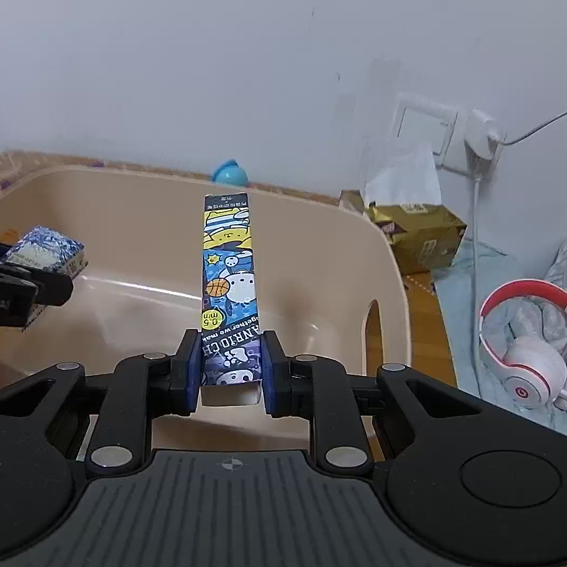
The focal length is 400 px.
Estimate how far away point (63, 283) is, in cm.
18.5
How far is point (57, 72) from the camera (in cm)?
57.3
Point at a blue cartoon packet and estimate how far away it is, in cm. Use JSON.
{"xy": [230, 313], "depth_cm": 14.2}
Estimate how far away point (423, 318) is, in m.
0.371
